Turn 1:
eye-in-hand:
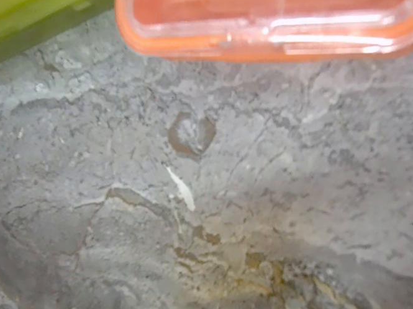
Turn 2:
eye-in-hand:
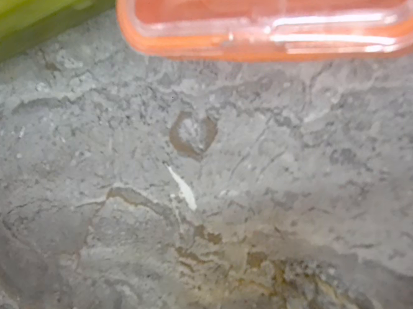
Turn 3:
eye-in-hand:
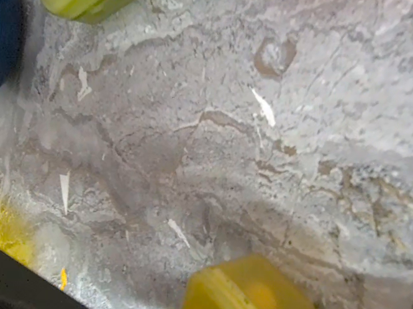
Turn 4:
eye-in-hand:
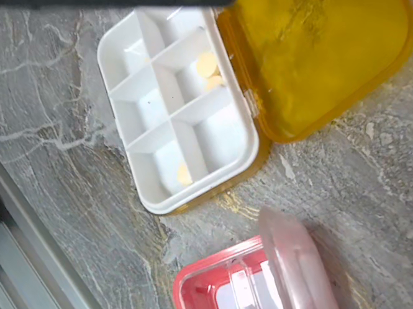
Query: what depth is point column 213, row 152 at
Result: 18.7 centimetres
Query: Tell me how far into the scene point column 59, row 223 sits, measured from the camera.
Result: 25.4 centimetres
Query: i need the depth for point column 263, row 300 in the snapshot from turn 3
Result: 10.1 centimetres
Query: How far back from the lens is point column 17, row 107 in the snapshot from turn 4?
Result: 28.5 centimetres
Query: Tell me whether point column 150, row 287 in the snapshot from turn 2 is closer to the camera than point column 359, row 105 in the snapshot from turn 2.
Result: No
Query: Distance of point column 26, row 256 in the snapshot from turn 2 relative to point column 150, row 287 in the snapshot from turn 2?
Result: 5.5 centimetres
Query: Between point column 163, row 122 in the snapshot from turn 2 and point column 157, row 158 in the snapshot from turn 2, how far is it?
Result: 0.9 centimetres
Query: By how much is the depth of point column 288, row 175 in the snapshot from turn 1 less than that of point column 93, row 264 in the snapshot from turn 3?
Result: 10.0 centimetres
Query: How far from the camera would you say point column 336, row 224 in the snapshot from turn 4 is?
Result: 16.6 centimetres
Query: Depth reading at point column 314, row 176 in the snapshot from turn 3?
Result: 11.2 centimetres
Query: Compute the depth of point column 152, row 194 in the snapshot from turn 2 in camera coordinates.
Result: 11.8 centimetres
